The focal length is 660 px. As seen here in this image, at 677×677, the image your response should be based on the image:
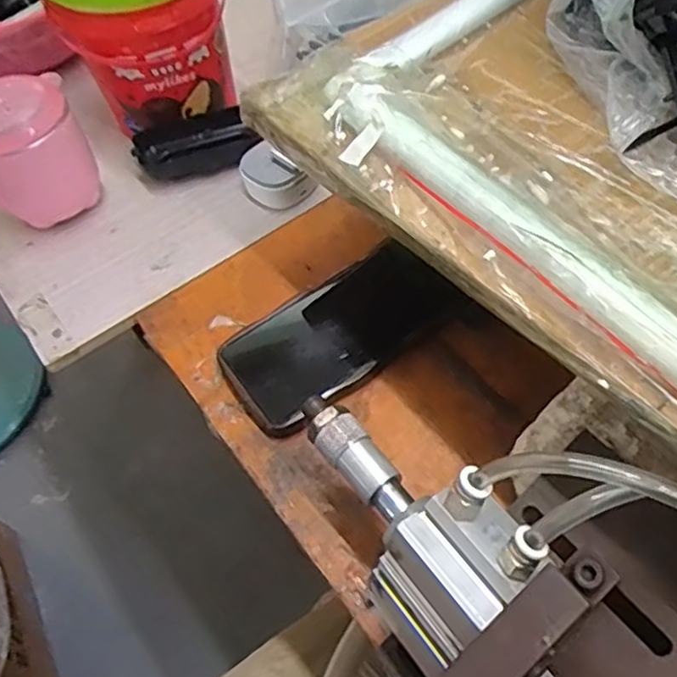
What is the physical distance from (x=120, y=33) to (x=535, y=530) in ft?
1.417

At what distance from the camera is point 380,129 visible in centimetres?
33.5

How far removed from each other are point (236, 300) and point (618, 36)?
0.969 feet

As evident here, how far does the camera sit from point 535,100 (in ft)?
1.154

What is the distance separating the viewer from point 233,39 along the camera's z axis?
0.852 metres

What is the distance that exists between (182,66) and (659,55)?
1.161ft

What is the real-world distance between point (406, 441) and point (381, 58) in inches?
8.78

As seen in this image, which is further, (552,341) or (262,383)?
(262,383)

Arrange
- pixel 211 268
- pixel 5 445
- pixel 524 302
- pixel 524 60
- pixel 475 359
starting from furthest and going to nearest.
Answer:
1. pixel 5 445
2. pixel 211 268
3. pixel 475 359
4. pixel 524 60
5. pixel 524 302

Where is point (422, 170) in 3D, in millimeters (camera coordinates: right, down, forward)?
(41, -83, 319)

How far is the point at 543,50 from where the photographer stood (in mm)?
372

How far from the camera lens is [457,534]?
0.909 ft

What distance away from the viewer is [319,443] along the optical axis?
13.03 inches

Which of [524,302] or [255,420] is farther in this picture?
[255,420]

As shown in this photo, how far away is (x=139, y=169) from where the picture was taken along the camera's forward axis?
0.562 meters

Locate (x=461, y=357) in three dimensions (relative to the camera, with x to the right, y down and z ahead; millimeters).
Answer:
(79, 12, 420)

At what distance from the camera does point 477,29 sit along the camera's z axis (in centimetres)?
38.8

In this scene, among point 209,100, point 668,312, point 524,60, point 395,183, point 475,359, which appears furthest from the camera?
point 209,100

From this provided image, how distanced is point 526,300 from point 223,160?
351mm

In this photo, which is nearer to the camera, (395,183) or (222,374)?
(395,183)

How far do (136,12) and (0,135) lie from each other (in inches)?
4.96

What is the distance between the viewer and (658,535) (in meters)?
0.297

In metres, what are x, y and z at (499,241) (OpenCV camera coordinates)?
(0.072, -0.043, 0.288)
